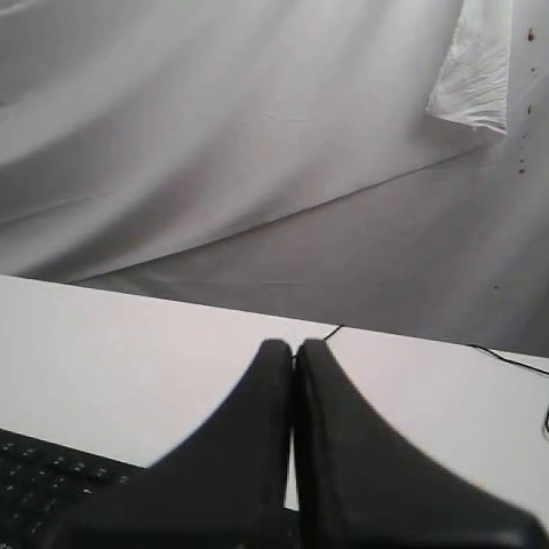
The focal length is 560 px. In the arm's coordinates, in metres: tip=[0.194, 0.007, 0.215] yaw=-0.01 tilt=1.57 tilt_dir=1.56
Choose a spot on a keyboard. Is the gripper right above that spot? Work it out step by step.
Keyboard: pixel (1, 480)
Going straight down, the gripper lands: below the image
Error right in the image ≈ -0.197 m
Error up in the image ≈ 0.224 m
Image right, in the arm's axes = (cos(yaw), sin(yaw)) = (cos(-0.01), sin(-0.01)) = (1.000, -0.010)
Image up, in the arm's axes = (-sin(yaw), cos(yaw)) = (0.010, 1.000)
Move = error right × image right + error up × image up = -0.197 × (1.000, -0.010) + 0.224 × (0.010, 1.000) = (-0.195, 0.226) m
New position = tip + move = (0.194, 0.007) + (-0.195, 0.226) = (-0.001, 0.233) m
Length of the move = √((-0.195)² + 0.226²) = 0.298 m
Lined up (within 0.02 m)? 0.298 ≥ 0.02, so no
